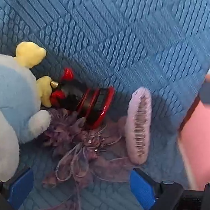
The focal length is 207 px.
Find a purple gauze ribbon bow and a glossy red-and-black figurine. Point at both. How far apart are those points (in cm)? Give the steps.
Purple gauze ribbon bow: pixel (79, 154), depth ≈ 25.6 cm
Glossy red-and-black figurine: pixel (85, 100), depth ≈ 30.1 cm
Gap in the image plane ≈ 7.2 cm
Depth gap = 30.1 − 25.6 = 4.5 cm
Distance = √(gap in the image plane² + depth gap²) = √(7.2² + 4.5²) = 8.5 cm
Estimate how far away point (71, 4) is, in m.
0.251
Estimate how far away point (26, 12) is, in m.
0.257
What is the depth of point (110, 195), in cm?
24.7
